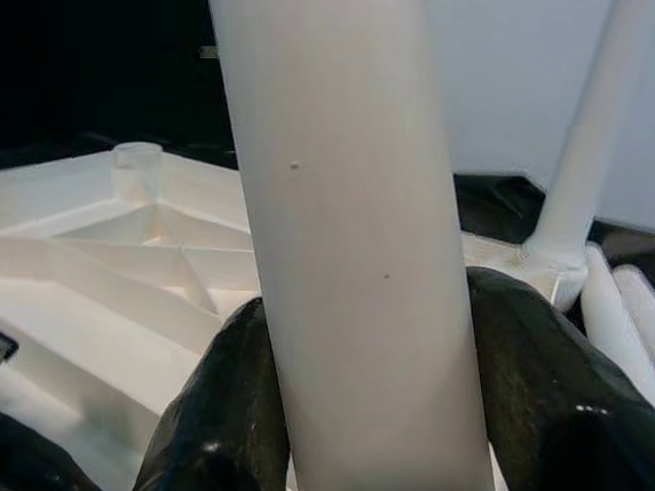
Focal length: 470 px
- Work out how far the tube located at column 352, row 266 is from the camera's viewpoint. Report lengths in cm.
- 6.6 centimeters.
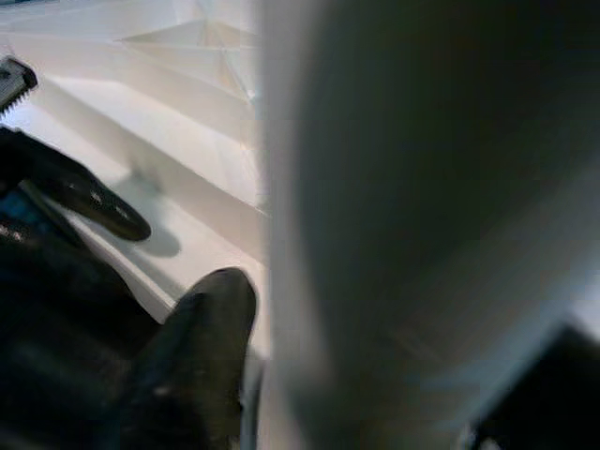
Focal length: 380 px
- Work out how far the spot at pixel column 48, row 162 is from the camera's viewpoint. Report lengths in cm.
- 17.0 centimeters.
